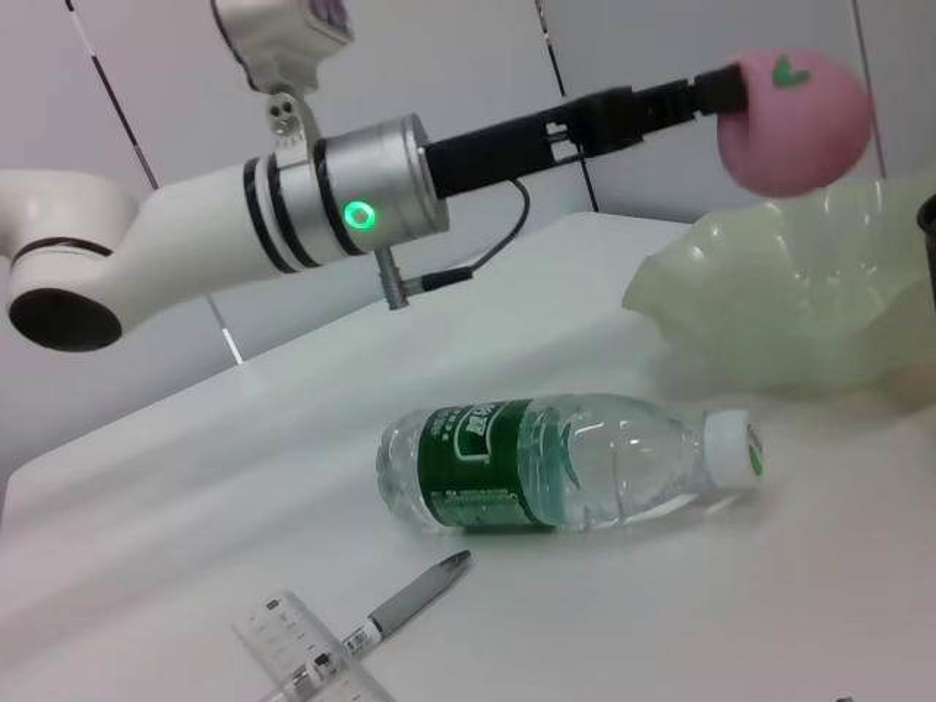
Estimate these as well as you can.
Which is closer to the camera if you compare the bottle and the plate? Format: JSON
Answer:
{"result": "bottle"}
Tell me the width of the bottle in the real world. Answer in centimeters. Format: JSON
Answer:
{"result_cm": 6.1}
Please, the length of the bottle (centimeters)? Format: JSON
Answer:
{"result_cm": 18.1}
